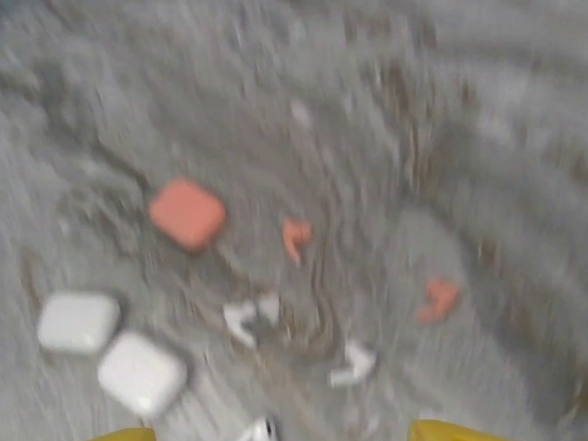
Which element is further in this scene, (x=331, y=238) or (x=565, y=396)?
(x=331, y=238)

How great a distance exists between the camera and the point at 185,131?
459 mm

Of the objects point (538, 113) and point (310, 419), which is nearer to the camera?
point (310, 419)

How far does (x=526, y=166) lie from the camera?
37.2cm

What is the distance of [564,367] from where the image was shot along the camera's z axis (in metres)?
0.29

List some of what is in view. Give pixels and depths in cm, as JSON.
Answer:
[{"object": "red case", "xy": [186, 214], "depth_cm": 38.3}]

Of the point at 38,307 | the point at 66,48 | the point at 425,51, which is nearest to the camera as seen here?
the point at 38,307

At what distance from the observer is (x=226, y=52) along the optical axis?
0.51 m

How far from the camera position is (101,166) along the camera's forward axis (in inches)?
17.97

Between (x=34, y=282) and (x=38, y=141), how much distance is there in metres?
0.16

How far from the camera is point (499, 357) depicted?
303 millimetres

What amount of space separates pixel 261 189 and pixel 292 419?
0.18m

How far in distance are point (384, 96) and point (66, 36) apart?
380 mm

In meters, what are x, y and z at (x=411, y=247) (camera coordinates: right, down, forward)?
(0.081, 0.019, 0.354)

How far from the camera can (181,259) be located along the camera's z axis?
38.5cm

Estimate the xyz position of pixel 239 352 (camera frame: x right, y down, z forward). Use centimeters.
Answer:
(-3.7, 8.9, 33.5)

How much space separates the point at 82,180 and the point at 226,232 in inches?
6.25

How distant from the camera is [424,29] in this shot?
0.47m
